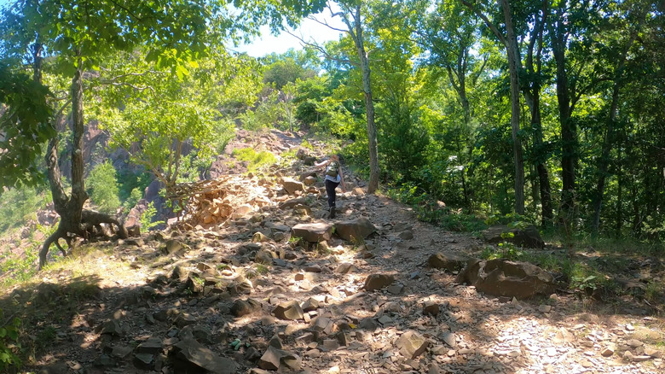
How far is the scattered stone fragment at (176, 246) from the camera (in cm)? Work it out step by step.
Edge pixels: (165, 246), (185, 246)
True size ≈ 33.3 cm
Size in the image = 185 - 165 = 20 px
Focal length ≈ 440 px
Depth = focal length · true size / size in the image = 440 · 33.3 / 20 = 732.6 cm
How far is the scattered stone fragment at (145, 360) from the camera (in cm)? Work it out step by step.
Edge pixels: (133, 360), (154, 360)
True size ≈ 18.5 cm
Size in the image = 154 - 133 = 21 px
Depth = focal length · true size / size in the image = 440 · 18.5 / 21 = 387.6 cm
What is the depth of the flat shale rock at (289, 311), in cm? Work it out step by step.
Edge pixels: (272, 311), (303, 311)
True size ≈ 35.8 cm
Size in the image = 303 - 272 = 31 px
Depth = focal length · true size / size in the image = 440 · 35.8 / 31 = 508.1 cm
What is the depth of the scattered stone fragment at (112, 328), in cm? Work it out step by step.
Edge pixels: (99, 331), (122, 331)
True size ≈ 21.9 cm
Size in the image = 122 - 99 = 23 px
Depth = focal length · true size / size in the image = 440 · 21.9 / 23 = 419.0 cm
